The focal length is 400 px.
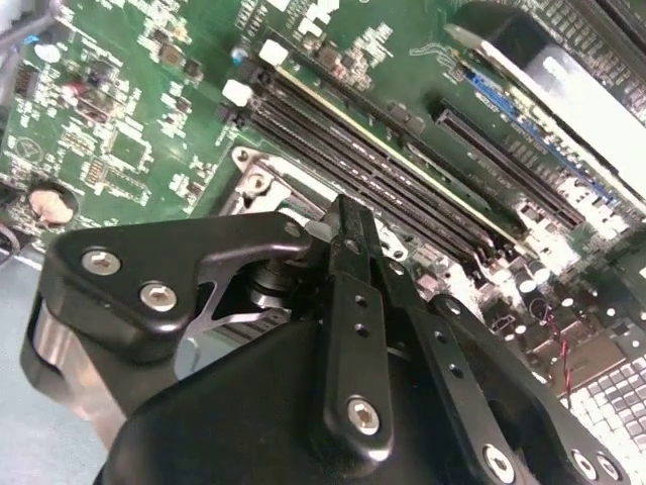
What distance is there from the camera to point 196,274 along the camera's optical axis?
8.0 cm

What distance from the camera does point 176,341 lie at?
70 mm

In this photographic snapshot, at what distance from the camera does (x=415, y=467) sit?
2.57 inches

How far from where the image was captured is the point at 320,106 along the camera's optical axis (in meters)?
0.17

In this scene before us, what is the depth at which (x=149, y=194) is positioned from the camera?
0.20 metres

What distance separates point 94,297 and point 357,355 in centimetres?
4.7

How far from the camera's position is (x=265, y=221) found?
10.9cm

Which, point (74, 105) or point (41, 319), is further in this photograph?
point (74, 105)

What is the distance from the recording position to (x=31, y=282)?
0.704 feet

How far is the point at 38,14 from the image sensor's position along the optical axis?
141 mm

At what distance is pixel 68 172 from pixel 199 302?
0.15 metres

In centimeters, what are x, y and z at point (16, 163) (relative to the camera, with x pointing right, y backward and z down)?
(-15.1, -19.5, -3.8)

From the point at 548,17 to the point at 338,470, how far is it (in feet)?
0.57

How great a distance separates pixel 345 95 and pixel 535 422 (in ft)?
0.45

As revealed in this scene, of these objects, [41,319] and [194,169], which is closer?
[41,319]

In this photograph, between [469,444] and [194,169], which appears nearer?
[469,444]

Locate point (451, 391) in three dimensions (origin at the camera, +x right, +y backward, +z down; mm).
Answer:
(25, -75, 28)

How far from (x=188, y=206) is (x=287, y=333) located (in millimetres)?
142

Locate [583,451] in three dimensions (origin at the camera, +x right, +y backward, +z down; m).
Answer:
(0.052, -0.079, 0.042)

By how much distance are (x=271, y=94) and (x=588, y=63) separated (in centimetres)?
12.9

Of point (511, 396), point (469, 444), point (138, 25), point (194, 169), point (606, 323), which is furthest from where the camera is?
point (606, 323)

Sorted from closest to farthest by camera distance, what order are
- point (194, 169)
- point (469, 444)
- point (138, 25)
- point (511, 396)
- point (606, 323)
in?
point (469, 444), point (511, 396), point (138, 25), point (194, 169), point (606, 323)

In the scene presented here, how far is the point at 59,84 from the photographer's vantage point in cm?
17.3
